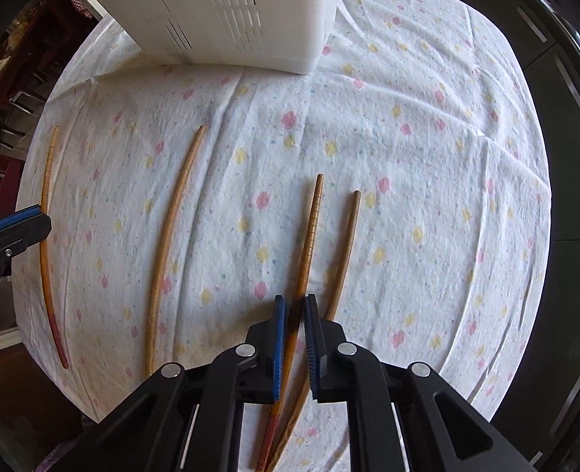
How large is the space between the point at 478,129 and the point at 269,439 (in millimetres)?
274

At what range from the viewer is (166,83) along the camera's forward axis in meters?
0.137

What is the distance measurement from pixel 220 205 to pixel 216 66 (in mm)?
106

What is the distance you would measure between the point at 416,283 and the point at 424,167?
7.0cm

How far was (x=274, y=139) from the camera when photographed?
13.1 centimetres

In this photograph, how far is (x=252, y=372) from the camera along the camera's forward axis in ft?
0.232

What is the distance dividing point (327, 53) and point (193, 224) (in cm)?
14.8

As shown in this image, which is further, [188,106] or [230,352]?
[188,106]

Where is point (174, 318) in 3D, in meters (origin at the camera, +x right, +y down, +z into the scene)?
(-0.072, 0.051, 0.131)

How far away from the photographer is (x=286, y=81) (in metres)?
0.132

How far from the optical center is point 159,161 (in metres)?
0.135

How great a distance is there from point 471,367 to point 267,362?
15.7cm

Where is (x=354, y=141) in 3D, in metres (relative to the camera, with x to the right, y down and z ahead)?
(0.037, -0.055, 0.128)

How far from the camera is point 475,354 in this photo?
4.68 inches

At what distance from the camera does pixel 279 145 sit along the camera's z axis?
0.131 meters

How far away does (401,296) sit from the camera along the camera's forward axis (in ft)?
0.408

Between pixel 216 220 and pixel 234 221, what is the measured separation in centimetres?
1.1

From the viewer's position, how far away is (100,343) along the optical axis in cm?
13.5

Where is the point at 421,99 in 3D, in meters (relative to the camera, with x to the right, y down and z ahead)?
(0.089, -0.095, 0.127)

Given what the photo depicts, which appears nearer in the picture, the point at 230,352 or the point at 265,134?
the point at 230,352

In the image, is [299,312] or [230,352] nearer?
[230,352]
